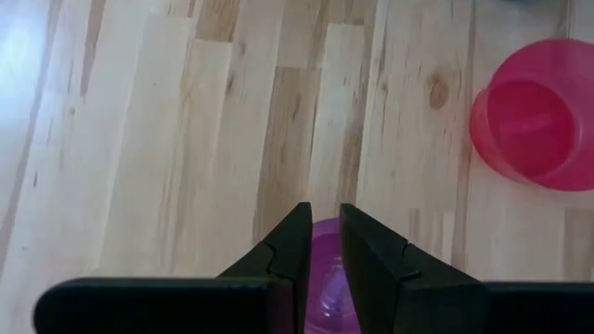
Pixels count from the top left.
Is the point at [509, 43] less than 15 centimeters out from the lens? no
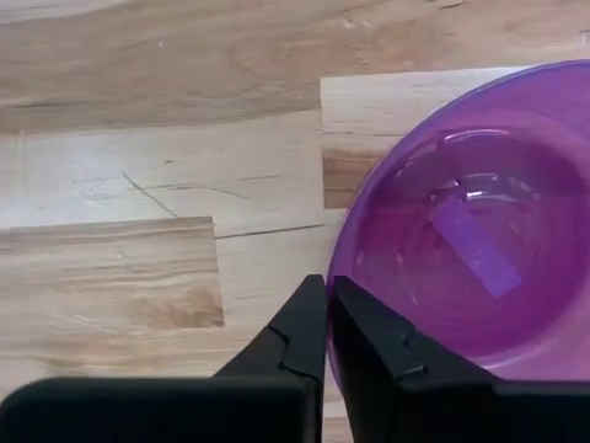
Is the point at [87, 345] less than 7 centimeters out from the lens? no
